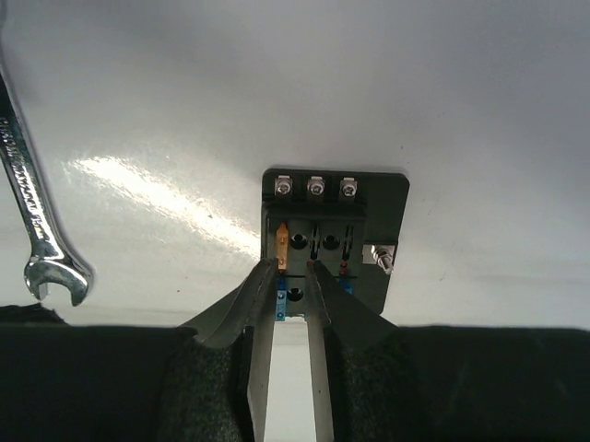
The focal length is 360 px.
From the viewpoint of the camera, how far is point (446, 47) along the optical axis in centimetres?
15.0

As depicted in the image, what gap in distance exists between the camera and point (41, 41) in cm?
14.1

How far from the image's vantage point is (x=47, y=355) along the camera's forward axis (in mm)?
32

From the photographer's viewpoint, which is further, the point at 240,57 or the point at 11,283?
the point at 11,283

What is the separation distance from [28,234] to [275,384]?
167mm

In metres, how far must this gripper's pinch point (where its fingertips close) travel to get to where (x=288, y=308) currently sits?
0.039

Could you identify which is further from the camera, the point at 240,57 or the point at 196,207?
the point at 196,207

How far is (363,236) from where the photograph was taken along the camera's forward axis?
168 mm

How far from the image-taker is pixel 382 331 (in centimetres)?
7.6

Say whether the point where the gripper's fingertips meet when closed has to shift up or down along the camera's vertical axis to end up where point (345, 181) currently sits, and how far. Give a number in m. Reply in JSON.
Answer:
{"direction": "up", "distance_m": 0.037}

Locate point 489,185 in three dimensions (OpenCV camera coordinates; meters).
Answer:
(0.096, -0.019, 0.180)

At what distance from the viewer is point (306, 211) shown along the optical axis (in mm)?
162

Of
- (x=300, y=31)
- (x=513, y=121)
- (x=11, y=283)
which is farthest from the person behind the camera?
(x=11, y=283)

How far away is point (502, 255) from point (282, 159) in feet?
0.441

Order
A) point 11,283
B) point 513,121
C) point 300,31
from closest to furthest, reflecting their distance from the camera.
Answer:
1. point 300,31
2. point 513,121
3. point 11,283

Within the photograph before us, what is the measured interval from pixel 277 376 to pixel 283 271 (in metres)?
0.100

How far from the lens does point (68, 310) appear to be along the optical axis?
7.91 inches

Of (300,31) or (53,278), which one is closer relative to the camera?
(300,31)

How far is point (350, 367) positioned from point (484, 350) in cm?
1.8

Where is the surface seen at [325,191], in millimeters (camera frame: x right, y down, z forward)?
(13, -15, 169)

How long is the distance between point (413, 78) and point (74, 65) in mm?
141

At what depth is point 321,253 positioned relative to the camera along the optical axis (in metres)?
0.169

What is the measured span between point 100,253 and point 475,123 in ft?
0.641

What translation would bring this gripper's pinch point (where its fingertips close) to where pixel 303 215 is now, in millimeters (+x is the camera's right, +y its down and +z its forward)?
(8, -22, 12)

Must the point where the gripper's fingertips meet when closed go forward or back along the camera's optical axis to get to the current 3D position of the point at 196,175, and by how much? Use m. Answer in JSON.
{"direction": "forward", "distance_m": 0.021}

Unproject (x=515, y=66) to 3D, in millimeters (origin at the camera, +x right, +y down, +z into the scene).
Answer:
(94, -68, 155)

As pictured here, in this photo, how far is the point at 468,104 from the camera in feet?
0.530
